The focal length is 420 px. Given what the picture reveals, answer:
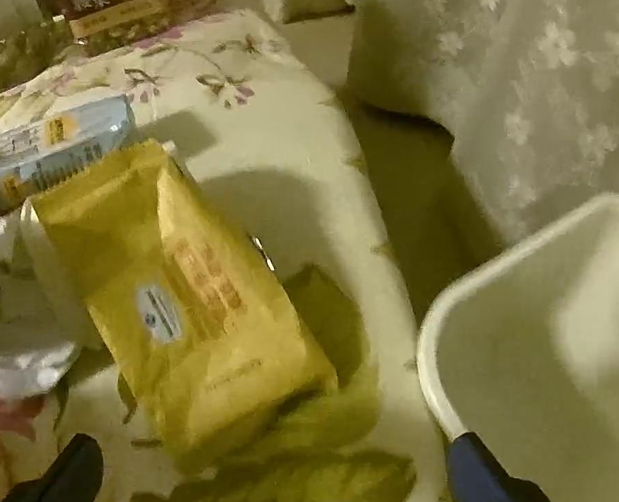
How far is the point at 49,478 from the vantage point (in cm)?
7.2

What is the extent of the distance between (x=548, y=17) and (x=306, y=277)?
10.57 inches

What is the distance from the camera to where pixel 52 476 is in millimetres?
73

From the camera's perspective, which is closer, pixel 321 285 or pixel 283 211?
pixel 321 285

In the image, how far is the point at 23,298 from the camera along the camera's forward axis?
0.503ft

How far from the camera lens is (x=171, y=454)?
15.5 centimetres

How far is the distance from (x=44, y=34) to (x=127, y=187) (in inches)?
12.91

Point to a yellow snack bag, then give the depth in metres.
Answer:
(182, 298), 0.164 metres

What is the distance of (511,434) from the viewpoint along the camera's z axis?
263 millimetres

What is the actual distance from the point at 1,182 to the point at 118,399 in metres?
0.140

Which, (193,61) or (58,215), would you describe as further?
(193,61)

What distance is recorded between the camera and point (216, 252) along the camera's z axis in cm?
16.6

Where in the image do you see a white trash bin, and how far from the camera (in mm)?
[595,353], 290 mm

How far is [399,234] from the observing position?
51.7cm

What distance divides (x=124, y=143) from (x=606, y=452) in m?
0.405

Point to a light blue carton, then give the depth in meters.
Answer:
(51, 154), 0.202 meters

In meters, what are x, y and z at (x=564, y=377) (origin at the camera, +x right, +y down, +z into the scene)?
(0.213, 0.094, 0.294)

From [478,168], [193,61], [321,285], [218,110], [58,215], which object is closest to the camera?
[58,215]

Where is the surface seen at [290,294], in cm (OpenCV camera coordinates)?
(-0.9, 2.1, 20.0)

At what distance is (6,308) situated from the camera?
0.149 metres
